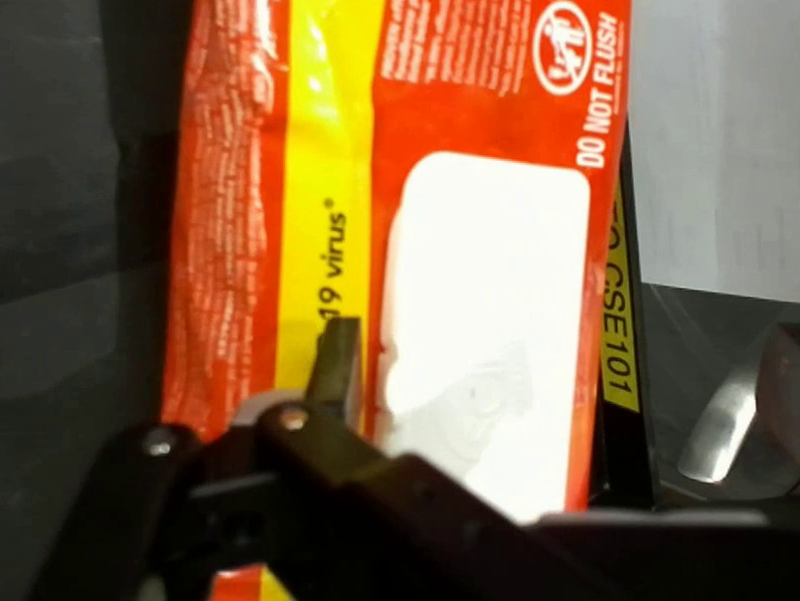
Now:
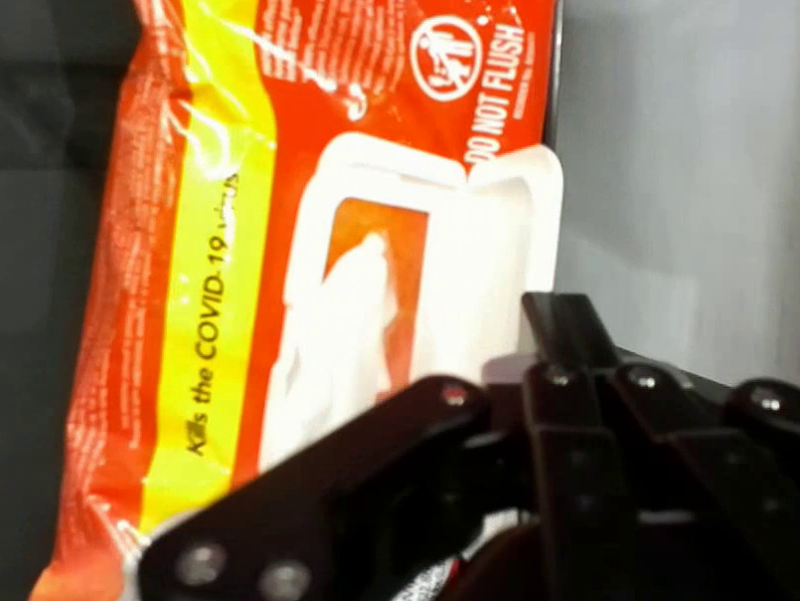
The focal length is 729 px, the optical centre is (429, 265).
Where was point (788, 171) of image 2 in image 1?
out of view
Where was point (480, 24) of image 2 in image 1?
[589, 10]
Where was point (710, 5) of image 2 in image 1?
out of view
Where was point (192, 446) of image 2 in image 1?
hidden
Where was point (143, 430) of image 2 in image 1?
hidden
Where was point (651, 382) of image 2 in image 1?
on the gripper
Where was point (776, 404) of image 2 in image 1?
on the gripper
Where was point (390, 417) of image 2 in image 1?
on the gripper
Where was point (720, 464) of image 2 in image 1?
on the gripper
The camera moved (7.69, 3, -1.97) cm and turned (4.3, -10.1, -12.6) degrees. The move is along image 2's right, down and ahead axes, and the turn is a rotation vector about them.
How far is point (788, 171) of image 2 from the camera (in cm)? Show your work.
Same point in image 1: out of view, so can't triangulate
Estimated depth ≈ 29.1 cm
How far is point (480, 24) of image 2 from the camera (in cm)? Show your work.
Same point in image 1: (589, 10)
Lens distortion: small
Without the rotation = (589, 10) rotated by (-4.3, 10.1, 12.6) degrees = (774, 112)
Shift in x = 774 − 480 = 294 px
Pixels from centre = 774 − 429 = 345 px
Depth = (focal length × move right − pixels from centre × move ahead) / shift = (729 × 7.69 − 345 × (-1.97)) / 294 = (5606.01 − (-679.65)) / 294 = 6285.66 / 294 = 21.4 cm
